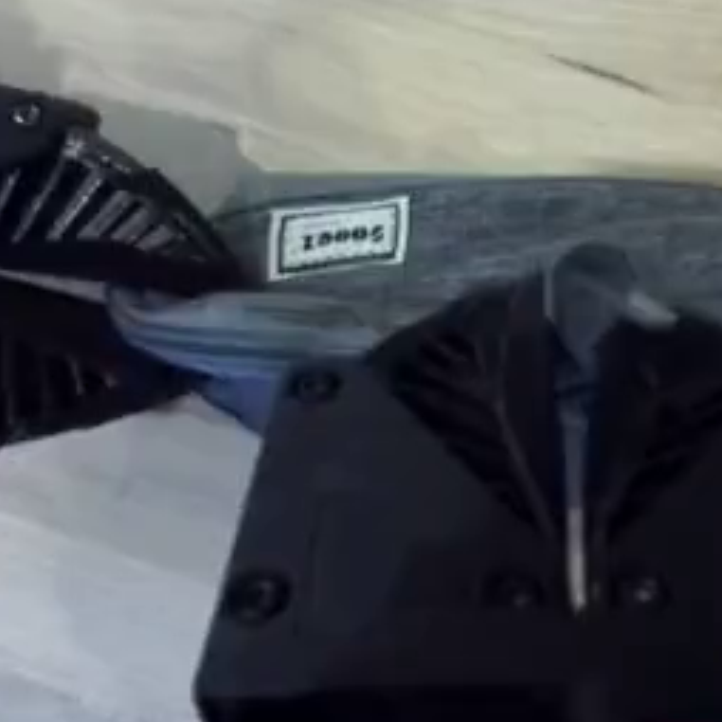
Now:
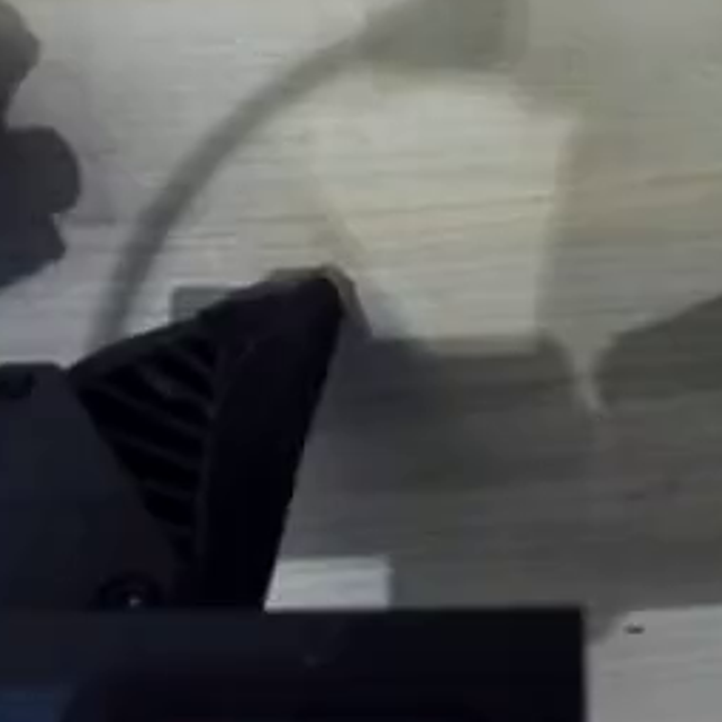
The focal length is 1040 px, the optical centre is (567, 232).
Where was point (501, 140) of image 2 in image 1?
out of view
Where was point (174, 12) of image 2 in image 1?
out of view
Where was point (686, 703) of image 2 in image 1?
out of view
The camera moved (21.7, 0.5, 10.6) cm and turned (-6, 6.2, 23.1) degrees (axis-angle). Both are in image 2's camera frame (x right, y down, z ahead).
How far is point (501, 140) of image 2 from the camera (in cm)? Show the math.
Same point in image 1: out of view, so can't triangulate
Depth by eye ≈ 21.3 cm
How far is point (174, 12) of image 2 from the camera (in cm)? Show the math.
Same point in image 1: out of view, so can't triangulate
Depth by eye ≈ 20.7 cm
